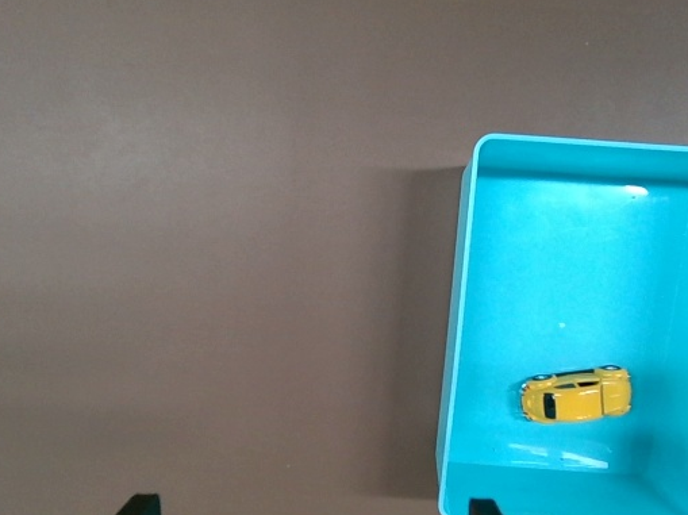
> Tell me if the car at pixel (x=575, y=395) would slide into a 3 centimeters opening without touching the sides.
No.
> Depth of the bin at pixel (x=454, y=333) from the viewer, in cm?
44.3 centimeters.
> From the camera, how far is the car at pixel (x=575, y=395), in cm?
49.1 centimeters.
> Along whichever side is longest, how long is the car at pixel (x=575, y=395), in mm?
105 millimeters.
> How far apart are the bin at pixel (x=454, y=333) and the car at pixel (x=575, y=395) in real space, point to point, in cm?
14.5 centimeters.
